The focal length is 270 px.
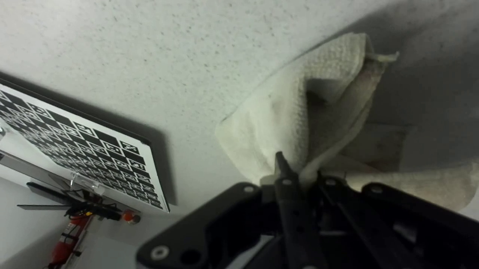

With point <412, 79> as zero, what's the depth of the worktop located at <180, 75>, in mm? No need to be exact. 62
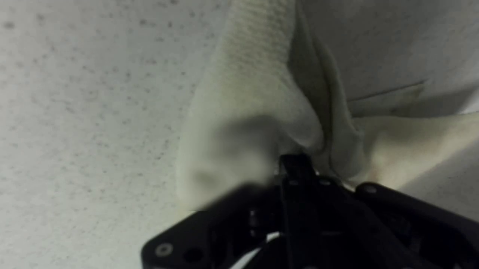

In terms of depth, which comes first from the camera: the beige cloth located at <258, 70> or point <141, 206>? beige cloth located at <258, 70>
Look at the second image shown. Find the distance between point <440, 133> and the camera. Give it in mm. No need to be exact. 180
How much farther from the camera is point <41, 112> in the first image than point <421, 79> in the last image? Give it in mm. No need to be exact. 180
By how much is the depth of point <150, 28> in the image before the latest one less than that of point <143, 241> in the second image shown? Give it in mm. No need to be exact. 34
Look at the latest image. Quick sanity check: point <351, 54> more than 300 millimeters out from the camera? no
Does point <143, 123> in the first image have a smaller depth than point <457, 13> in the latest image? no
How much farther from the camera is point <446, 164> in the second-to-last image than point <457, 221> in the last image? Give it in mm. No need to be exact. 103
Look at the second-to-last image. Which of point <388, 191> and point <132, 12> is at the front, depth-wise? point <388, 191>
